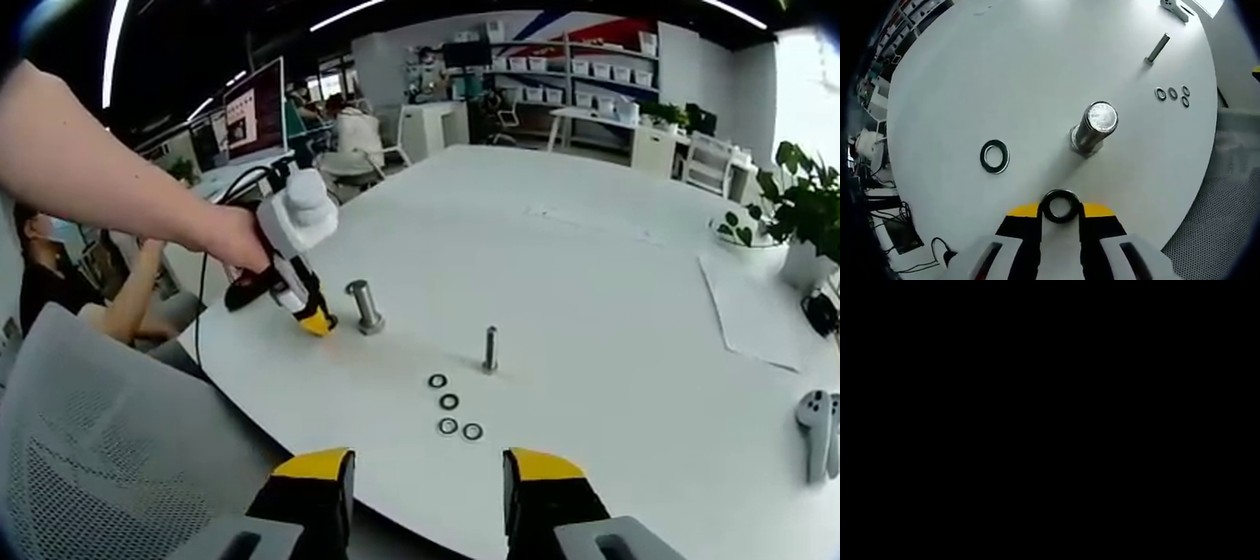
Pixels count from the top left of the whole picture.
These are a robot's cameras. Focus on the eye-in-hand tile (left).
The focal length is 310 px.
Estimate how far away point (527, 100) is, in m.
3.837
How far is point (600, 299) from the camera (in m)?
0.370
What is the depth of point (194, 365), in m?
0.416
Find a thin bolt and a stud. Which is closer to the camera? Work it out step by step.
Thin bolt: at (490, 349), depth ≈ 29.9 cm
Stud: at (364, 307), depth ≈ 36.9 cm
Compare the depths: 29.9 < 36.9
Closer to the camera: thin bolt
